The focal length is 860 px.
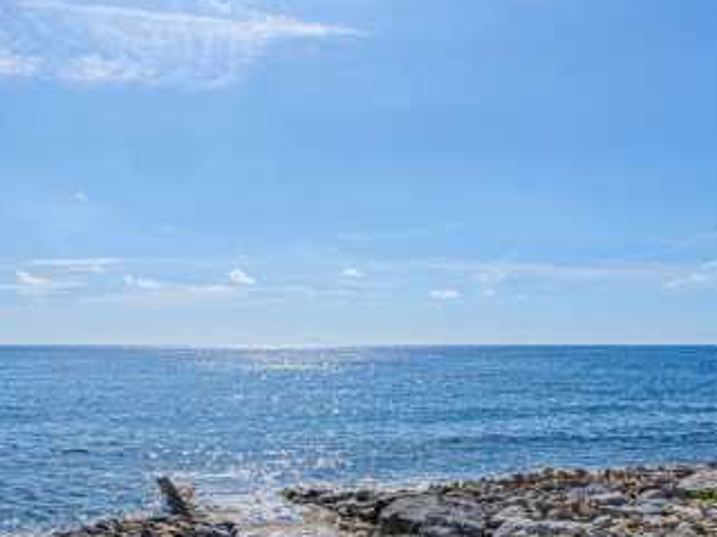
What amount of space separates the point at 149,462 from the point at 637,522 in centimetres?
1859

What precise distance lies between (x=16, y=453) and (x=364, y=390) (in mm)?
45553

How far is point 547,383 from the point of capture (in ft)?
255

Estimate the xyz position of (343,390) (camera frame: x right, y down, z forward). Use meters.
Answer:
(-1.38, 10.79, 73.44)

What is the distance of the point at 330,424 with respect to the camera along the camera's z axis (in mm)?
43220

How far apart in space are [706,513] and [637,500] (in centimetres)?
245

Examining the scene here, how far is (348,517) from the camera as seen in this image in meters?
19.5

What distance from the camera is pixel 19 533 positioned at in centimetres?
1736

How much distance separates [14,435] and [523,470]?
2065cm

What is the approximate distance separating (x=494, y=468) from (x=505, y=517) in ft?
39.9

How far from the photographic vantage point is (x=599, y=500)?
18059mm

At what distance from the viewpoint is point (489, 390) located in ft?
223

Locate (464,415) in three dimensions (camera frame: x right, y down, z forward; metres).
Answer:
(5.67, 8.13, 46.44)

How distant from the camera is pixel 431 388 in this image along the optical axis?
7378cm

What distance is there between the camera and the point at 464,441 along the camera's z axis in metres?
35.2

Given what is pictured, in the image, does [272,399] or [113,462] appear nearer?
[113,462]

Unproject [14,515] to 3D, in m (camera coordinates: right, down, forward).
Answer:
(-8.08, 5.83, 19.15)

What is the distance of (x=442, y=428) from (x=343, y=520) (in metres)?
21.6

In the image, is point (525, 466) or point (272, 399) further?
point (272, 399)

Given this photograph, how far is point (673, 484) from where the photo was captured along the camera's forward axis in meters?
20.9
